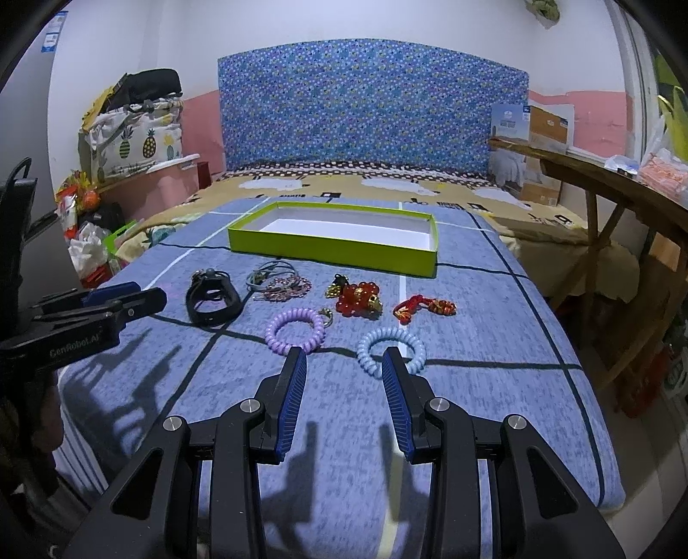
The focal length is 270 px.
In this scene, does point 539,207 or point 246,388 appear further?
point 539,207

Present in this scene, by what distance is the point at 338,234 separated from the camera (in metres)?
0.398

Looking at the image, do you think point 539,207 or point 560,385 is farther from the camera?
point 539,207

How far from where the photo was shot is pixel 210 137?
4.478ft

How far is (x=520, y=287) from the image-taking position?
0.279 metres

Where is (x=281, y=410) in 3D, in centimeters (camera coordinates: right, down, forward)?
(-1.9, 3.9, 7.7)

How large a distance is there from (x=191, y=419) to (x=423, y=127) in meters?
1.641

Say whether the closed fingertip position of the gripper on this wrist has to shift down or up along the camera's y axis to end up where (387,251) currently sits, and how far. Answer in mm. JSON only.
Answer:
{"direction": "up", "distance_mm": 78}

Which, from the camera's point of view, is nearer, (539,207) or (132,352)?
(132,352)

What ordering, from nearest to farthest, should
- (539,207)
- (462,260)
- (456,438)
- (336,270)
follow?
1. (456,438)
2. (336,270)
3. (462,260)
4. (539,207)

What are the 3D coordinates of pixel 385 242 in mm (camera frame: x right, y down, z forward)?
(62, -67, 374)

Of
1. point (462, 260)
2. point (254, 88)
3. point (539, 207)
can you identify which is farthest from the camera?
point (254, 88)

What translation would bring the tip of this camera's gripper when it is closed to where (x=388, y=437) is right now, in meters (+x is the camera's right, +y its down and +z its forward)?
(0.027, 0.053, 0.011)

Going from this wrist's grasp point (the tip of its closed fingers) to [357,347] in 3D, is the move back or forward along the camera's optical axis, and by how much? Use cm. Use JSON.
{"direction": "forward", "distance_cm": 7.5}

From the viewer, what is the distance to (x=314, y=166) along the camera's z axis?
1.395 metres

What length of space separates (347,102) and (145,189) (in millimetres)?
1167

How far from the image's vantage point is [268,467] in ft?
0.393

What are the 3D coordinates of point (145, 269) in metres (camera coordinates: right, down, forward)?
(-0.288, -0.028, 0.310)

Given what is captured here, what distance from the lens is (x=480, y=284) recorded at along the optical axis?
284 mm

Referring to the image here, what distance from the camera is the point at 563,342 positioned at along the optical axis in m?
0.196

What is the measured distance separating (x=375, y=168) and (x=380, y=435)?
4.820 feet

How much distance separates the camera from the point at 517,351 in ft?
0.632

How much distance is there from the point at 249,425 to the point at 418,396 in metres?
0.056

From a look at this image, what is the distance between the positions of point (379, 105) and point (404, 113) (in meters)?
0.154

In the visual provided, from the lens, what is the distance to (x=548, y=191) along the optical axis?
101.2 centimetres

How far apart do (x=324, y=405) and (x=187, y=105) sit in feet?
6.475

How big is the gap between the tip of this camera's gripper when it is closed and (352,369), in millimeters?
60
